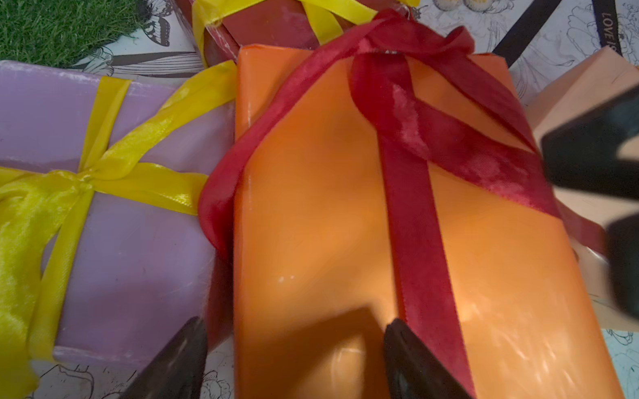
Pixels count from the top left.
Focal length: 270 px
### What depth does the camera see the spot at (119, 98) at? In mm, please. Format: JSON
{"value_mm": 130}

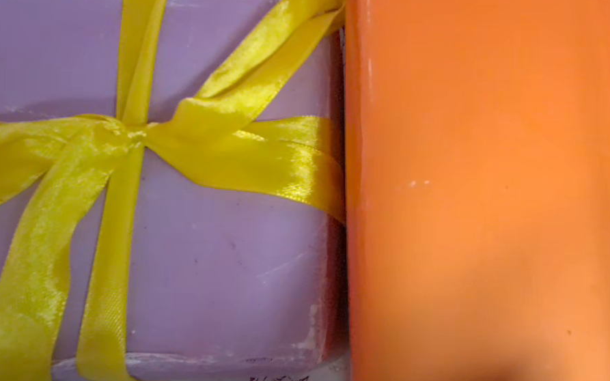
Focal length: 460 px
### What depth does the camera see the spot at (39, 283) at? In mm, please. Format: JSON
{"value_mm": 155}

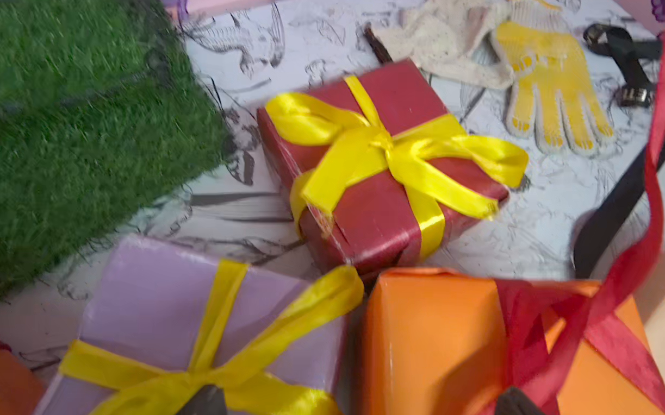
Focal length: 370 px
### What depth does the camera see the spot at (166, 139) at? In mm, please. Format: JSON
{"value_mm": 323}

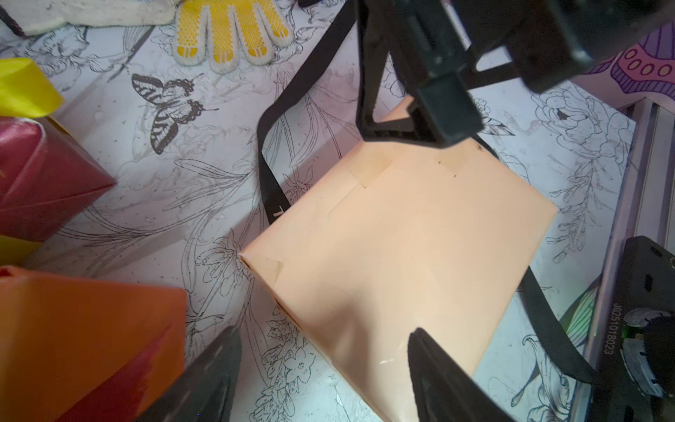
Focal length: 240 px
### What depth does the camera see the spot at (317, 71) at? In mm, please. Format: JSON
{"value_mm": 259}

